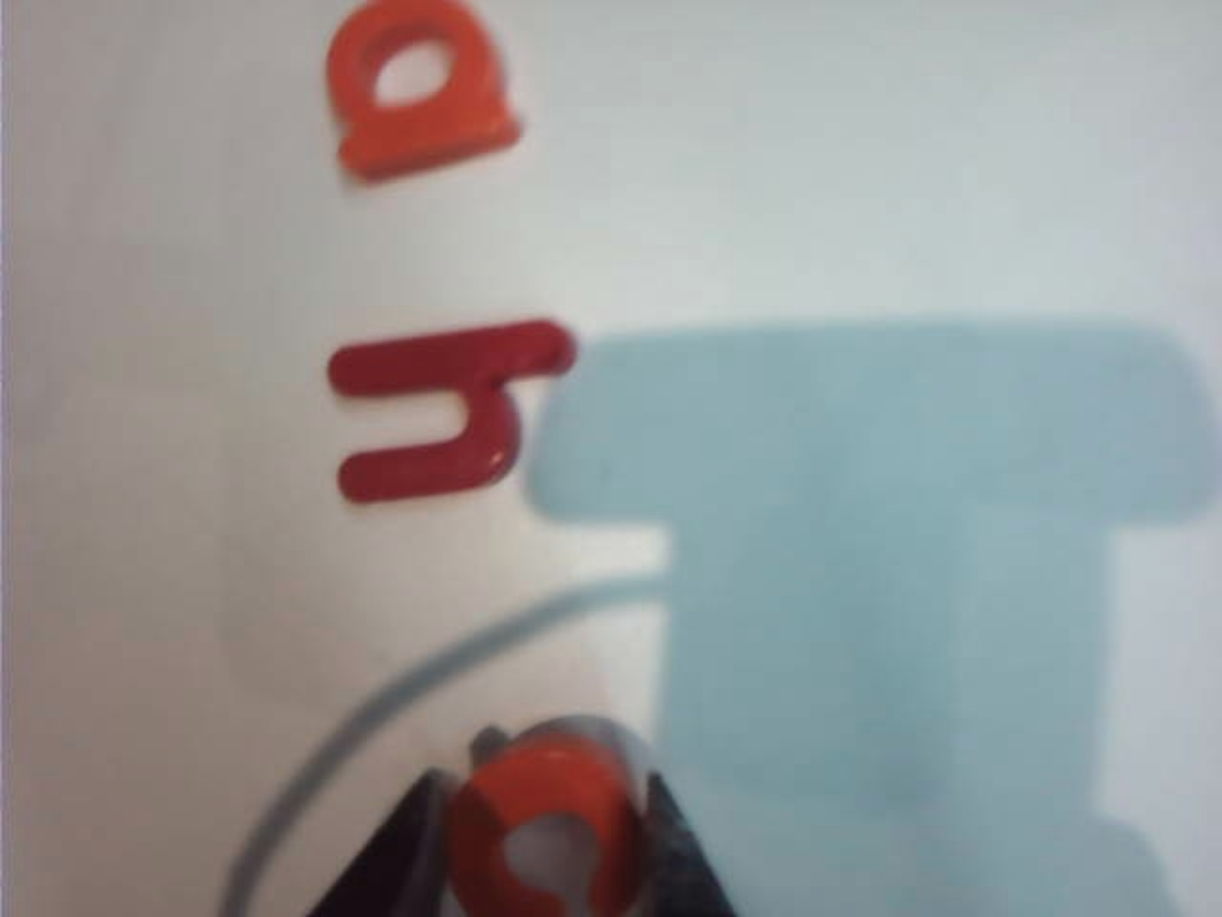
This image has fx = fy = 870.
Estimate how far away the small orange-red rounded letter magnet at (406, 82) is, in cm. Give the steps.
Real size ≈ 2.2 cm
Edge pixels: (334, 101), (495, 60)
Size in pixels = √((495 − 334)² + (101 − 60)²) = 166 px
Depth = focal length × real size / size in pixels = 870 × 2.2 / 166 = 11.5 cm
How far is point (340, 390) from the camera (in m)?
0.11
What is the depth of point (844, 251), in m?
0.11
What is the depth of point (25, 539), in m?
0.12
